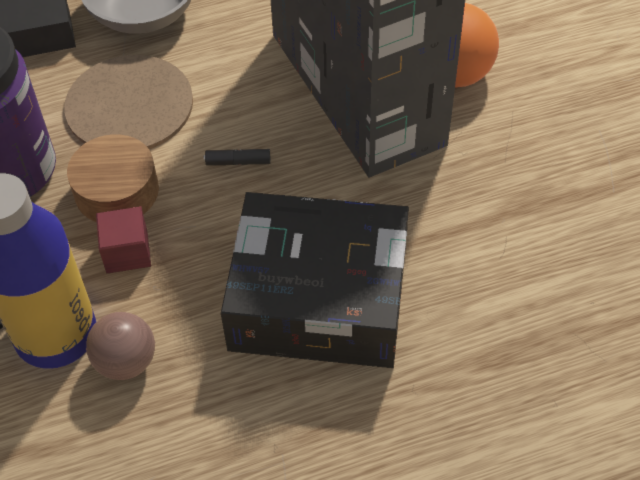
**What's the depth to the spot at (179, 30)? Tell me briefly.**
Looks like 81.6 centimeters.

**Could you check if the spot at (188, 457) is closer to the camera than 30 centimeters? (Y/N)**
N

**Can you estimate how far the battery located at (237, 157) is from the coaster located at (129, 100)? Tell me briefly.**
~9.8 centimeters

